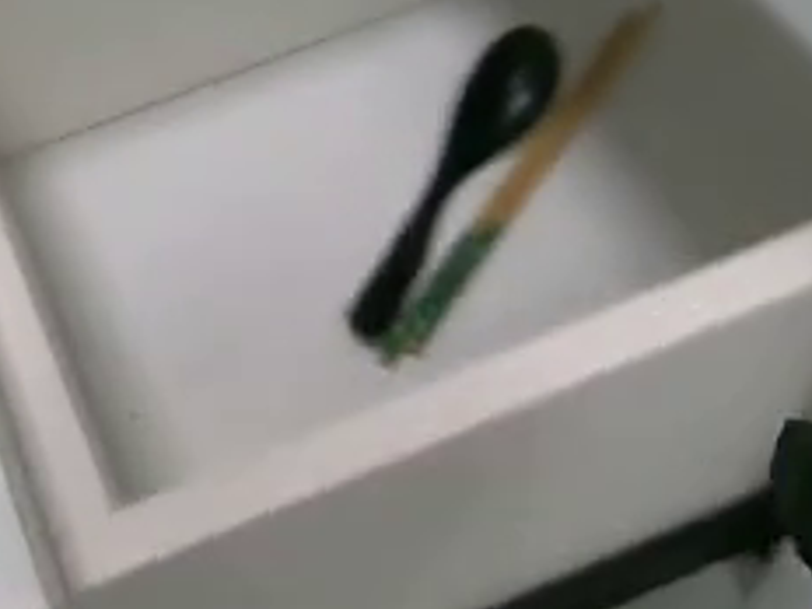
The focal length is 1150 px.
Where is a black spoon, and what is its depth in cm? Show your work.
Position in the image: (505, 96)
Opposite edges: (350, 309), (549, 35)
Apparent size = sqrt((549 - 350)^2 + (309 - 35)^2) = 339 px
True size ≈ 15.1 cm
Depth = focal length * true size / apparent size = 1150 * 15.1 / 339 = 51.2 cm
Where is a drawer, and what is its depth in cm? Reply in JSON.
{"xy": [173, 29], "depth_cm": 52.1}
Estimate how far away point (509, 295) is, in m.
0.50
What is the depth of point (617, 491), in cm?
36.7
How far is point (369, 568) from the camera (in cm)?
34.3
